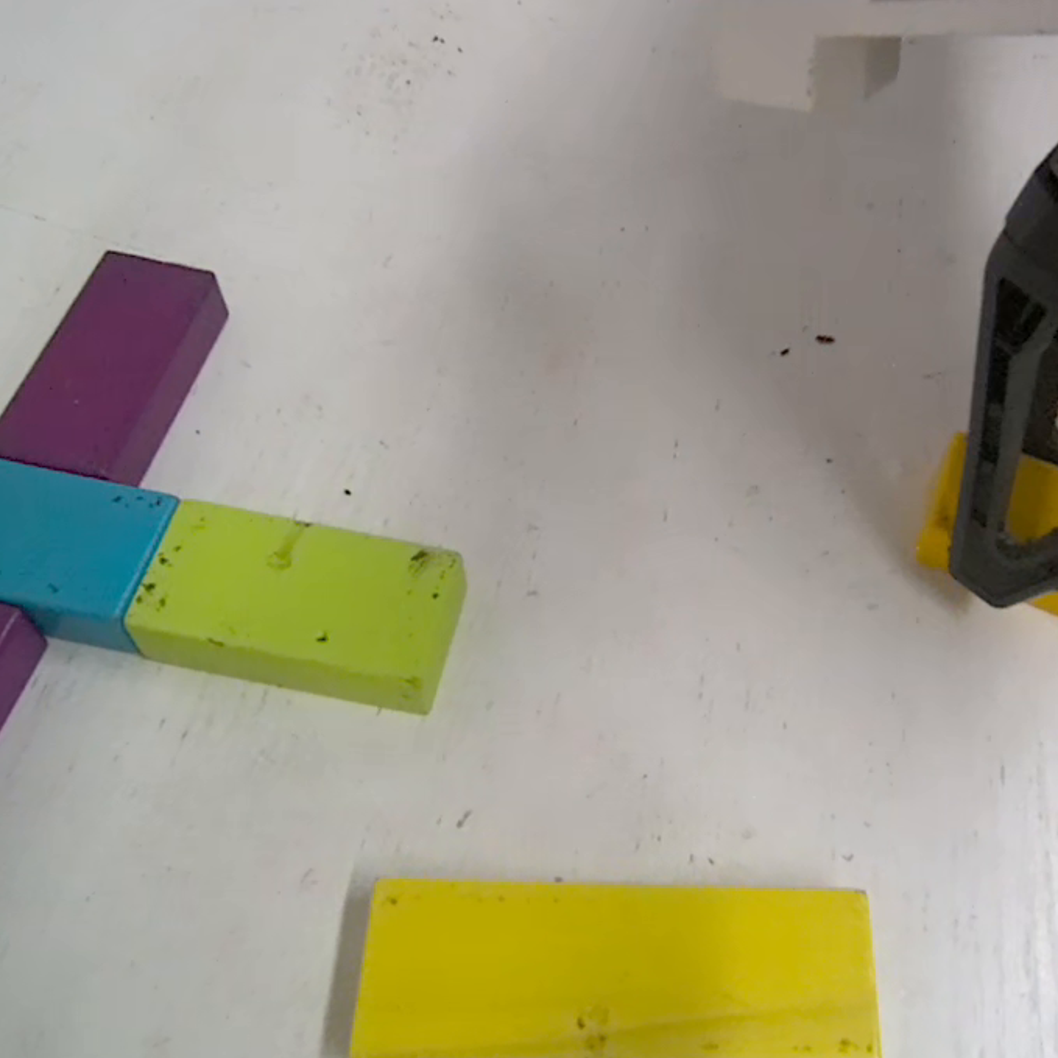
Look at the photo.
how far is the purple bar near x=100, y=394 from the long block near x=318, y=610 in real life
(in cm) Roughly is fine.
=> 8cm
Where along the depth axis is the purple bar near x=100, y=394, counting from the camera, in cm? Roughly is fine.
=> 24cm
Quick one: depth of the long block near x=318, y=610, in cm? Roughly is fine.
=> 21cm
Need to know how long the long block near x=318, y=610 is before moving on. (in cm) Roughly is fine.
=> 6cm
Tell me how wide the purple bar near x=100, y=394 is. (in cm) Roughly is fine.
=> 3cm
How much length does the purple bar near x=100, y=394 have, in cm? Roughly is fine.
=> 6cm
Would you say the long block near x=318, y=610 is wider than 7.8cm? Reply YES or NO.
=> NO
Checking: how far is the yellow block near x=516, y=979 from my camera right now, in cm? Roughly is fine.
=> 18cm
